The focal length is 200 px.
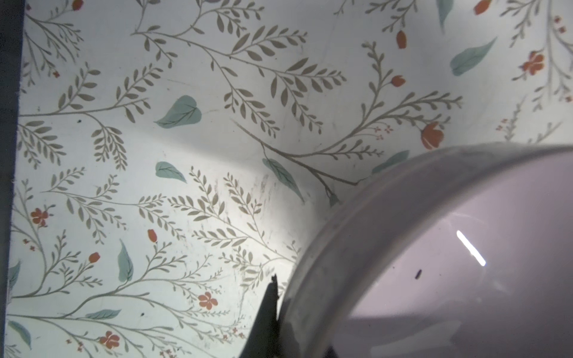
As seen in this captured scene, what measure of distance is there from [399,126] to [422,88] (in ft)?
0.09

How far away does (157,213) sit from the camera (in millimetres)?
149

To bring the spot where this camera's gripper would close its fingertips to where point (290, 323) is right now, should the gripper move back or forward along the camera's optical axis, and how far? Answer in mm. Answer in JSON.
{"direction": "back", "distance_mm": 27}

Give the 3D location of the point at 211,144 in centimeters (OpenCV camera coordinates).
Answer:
(-5.3, -2.2, 14.1)

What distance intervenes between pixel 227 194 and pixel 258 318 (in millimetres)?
89

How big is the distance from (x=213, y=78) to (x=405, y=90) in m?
0.13

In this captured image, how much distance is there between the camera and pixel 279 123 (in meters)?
0.14

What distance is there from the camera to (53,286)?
159 mm

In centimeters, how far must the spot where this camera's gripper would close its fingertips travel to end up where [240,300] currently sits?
8.4

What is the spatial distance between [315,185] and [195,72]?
0.357 ft

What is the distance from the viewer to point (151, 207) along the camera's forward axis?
149 mm

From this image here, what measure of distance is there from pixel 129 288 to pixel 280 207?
135 mm

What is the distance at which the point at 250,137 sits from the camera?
140 millimetres

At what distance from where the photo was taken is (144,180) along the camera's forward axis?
0.15 m

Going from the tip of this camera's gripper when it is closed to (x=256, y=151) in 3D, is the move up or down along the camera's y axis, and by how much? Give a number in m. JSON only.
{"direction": "up", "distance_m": 0.069}

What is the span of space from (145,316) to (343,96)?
0.22m

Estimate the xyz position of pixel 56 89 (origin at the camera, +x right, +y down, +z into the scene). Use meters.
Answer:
(-0.157, -0.057, 0.137)

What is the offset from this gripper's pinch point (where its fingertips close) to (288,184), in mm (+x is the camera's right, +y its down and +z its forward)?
(2, -47, 51)

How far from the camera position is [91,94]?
0.451ft

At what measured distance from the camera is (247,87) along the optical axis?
0.14 meters

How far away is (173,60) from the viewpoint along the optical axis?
133 millimetres

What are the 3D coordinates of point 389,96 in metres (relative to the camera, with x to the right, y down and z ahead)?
(0.068, -0.052, 0.135)
